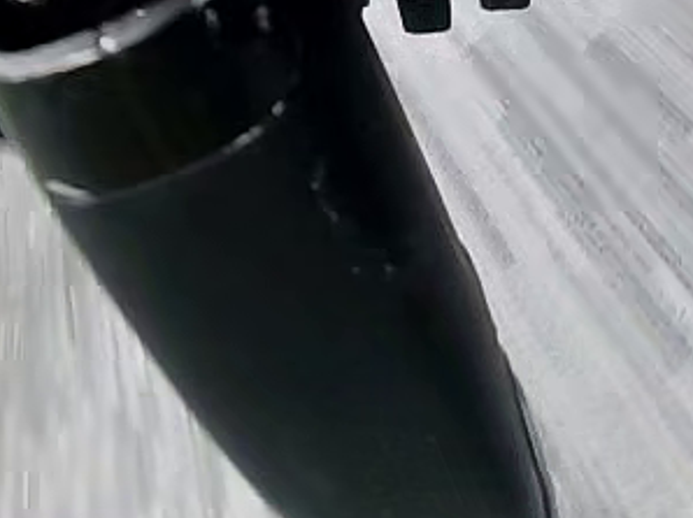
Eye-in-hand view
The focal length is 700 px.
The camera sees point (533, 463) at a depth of 8.6 cm.
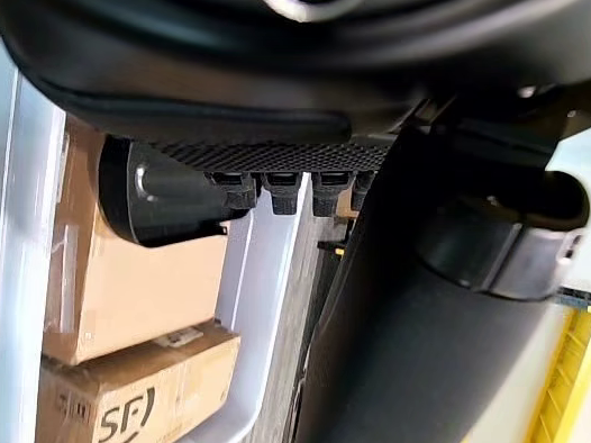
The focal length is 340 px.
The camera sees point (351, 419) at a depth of 6.3 cm.
